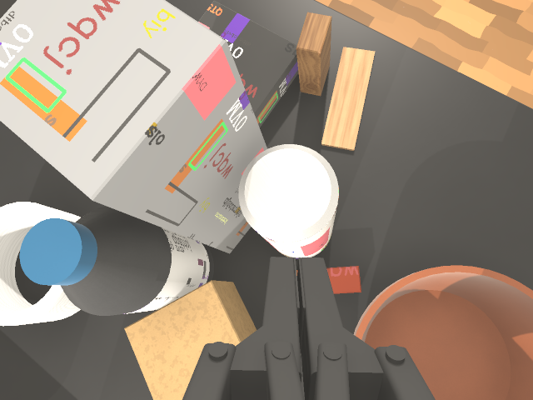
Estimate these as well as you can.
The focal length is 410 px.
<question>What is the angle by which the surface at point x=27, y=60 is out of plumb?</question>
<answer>Approx. 90°</answer>
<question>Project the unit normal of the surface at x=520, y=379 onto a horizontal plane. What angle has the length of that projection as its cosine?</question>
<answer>Approx. 17°</answer>
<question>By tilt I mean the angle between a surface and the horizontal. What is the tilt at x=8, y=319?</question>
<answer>Approx. 0°</answer>
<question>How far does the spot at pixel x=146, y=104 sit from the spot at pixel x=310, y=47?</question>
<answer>Approx. 7.5 inches</answer>
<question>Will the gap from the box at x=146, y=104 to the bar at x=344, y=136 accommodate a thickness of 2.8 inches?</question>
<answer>Nope</answer>
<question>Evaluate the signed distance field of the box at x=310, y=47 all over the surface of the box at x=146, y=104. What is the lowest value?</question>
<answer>Approx. 3.1 inches</answer>
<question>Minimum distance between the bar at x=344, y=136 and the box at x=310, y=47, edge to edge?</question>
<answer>Approx. 0.3 inches</answer>
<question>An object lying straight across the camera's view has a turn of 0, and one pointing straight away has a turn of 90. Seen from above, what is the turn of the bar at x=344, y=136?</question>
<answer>Approx. 76°</answer>
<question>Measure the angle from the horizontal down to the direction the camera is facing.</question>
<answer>Approx. 76°</answer>
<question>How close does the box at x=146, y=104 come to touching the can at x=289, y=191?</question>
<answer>Approx. 0.3 inches</answer>
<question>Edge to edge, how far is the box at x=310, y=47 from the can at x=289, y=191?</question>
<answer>Approx. 3.7 inches</answer>
